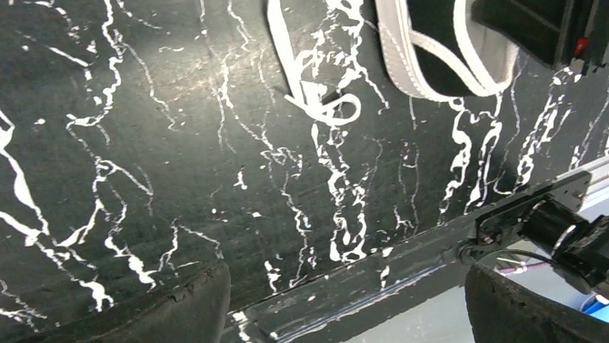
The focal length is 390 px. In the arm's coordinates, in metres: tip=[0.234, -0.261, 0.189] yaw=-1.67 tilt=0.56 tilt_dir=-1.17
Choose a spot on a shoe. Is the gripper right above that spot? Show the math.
Shoe: pixel (449, 58)
Spot straight below the gripper: (229, 118)
Offset right in the image ≈ 0.129 m
Offset up in the image ≈ 0.041 m
Image right, in the arm's axes = (cos(yaw), sin(yaw)) = (cos(-1.67), sin(-1.67)) = (-0.099, -0.995)
Image up, in the arm's axes = (-sin(yaw), cos(yaw)) = (0.995, -0.099)
Move = offset right * image right + offset up * image up = 0.129 * (-0.099, -0.995) + 0.041 * (0.995, -0.099) = (0.028, -0.132) m
New position = tip + move = (0.234, -0.261) + (0.028, -0.132) = (0.262, -0.393) m
Length of the move = sqrt(0.028^2 + (-0.132)^2) = 0.135 m
Lined up (within 0.02 m)? 0.135 >= 0.02, so no
